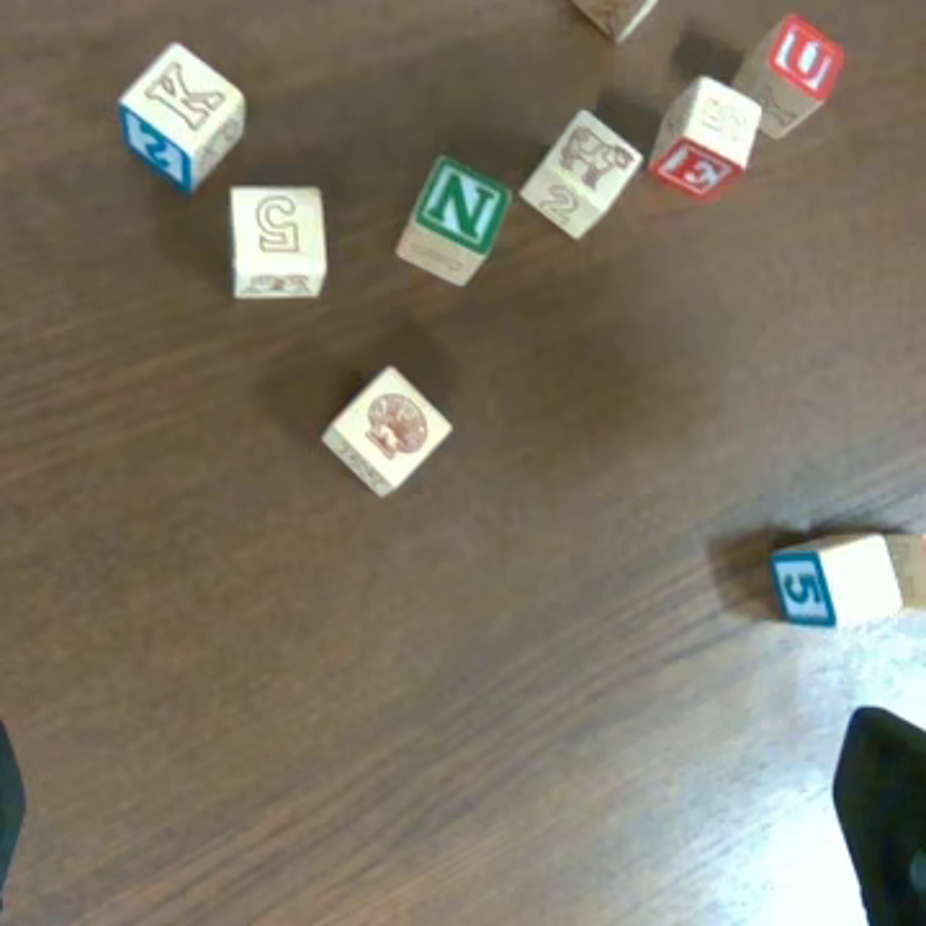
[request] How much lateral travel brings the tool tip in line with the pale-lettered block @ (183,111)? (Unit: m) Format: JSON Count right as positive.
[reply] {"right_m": -0.084}
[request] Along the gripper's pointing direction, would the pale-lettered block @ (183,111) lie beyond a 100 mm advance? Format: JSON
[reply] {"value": true}
